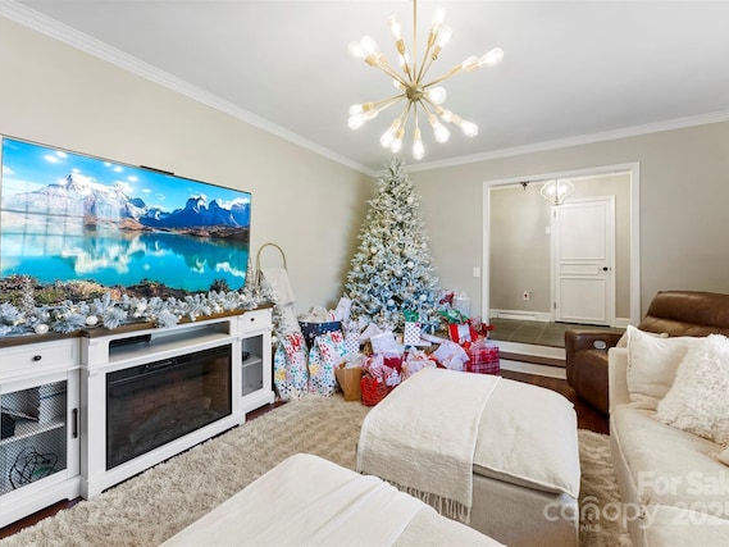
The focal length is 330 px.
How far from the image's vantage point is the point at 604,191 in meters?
5.55

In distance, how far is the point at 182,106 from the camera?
2662 millimetres

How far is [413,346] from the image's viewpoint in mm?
3574

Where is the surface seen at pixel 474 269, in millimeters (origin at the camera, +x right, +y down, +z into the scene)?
(1462, -51, 4424)

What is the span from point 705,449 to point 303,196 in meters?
3.65

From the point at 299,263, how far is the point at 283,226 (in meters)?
0.47

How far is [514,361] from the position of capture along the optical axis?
4031 millimetres

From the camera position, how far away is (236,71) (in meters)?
2.48

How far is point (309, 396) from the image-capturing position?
3092 mm

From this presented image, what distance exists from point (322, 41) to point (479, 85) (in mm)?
1305

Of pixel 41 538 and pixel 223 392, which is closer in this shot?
pixel 41 538

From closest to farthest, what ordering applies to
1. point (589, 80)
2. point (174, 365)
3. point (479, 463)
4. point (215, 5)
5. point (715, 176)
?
point (479, 463), point (215, 5), point (174, 365), point (589, 80), point (715, 176)

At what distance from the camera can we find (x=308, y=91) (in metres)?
2.75

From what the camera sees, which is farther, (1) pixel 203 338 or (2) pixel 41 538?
(1) pixel 203 338

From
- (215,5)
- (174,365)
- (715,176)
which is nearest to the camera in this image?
(215,5)

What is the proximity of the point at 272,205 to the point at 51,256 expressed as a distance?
191 centimetres

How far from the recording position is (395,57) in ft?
7.69

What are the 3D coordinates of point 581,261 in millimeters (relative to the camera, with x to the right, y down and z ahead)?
(3705, -198, 5723)

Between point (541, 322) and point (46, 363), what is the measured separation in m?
6.41

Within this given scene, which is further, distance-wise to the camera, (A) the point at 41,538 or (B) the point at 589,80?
(B) the point at 589,80

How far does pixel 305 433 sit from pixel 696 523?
2.07 m

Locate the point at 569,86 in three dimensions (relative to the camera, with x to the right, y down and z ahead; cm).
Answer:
(165, -151, 270)

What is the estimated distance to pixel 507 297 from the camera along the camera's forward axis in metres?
6.41
